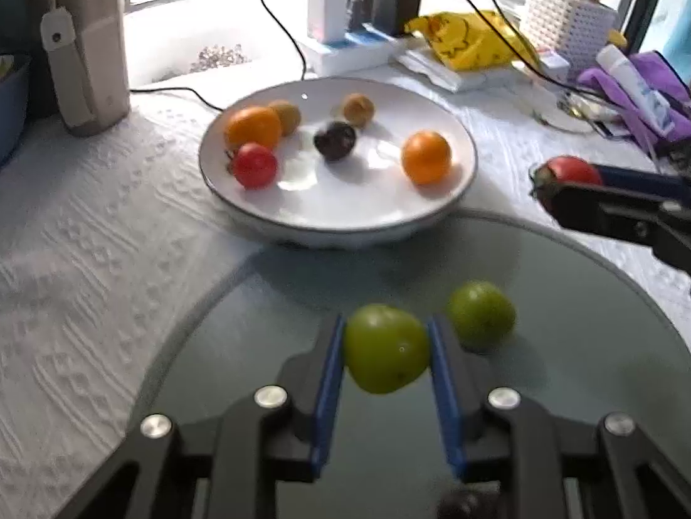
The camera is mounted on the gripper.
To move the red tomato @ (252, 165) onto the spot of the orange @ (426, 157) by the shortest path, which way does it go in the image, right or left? right
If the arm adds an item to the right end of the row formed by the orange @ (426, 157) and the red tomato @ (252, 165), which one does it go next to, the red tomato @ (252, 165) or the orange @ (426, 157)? the orange
